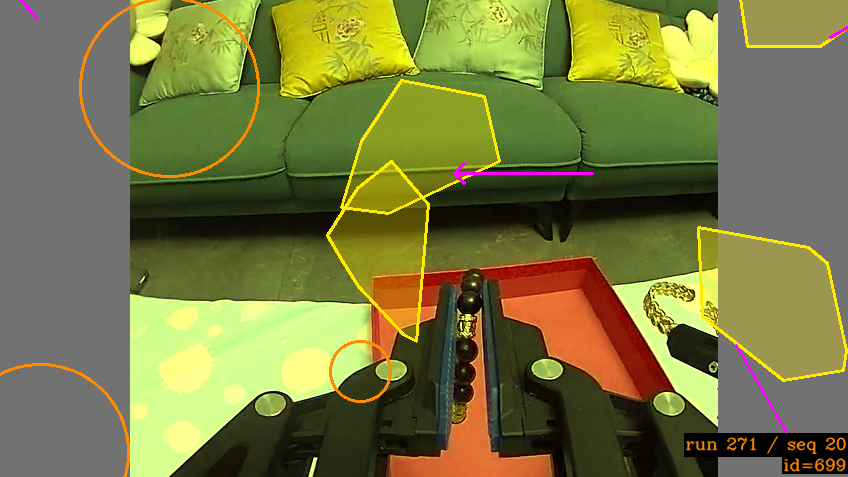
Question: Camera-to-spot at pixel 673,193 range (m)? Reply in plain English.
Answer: It's roughly 0.965 m from the lens.

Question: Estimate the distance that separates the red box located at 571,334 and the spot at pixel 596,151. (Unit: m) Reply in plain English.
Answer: Straight line: 0.642 m.

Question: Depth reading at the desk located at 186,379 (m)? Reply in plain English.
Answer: It's about 0.329 m away.

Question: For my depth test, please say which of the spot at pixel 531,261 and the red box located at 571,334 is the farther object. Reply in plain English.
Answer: the spot at pixel 531,261

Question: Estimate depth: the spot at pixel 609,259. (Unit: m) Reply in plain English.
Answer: 1.039 m, roughly.

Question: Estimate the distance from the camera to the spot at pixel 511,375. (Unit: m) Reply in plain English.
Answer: 0.081 m, roughly.

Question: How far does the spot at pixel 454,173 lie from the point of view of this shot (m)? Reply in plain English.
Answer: Looks like 0.869 m.

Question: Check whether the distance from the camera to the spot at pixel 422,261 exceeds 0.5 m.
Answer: yes

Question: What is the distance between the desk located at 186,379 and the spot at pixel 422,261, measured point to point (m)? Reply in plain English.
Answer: My estimate is 0.785 m.

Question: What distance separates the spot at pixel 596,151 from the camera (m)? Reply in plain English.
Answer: 0.873 m.

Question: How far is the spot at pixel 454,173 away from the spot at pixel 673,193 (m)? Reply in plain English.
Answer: Approximately 0.655 m.

